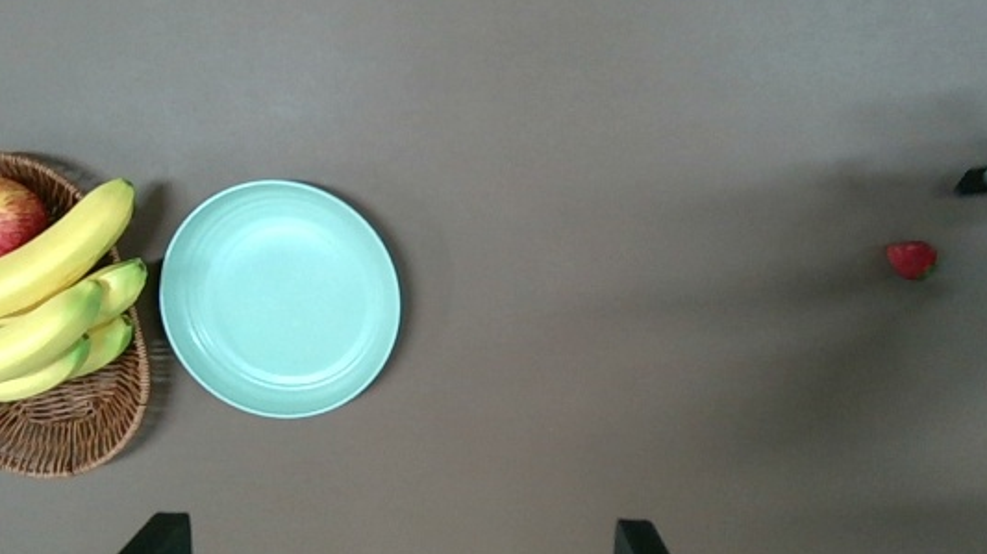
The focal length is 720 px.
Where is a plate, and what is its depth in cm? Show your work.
Pixel: (282, 301)
Endpoints: (160, 299), (400, 299)
Apparent size = 400 - 160 = 240 px
Real size ≈ 19.8 cm
Depth = focal length * real size / apparent size = 720 * 19.8 / 240 = 59.4 cm
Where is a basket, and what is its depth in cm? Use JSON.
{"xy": [45, 428], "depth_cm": 62.8}
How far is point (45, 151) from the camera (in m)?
0.590
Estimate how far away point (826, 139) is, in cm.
56.2
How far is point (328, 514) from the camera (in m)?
0.650
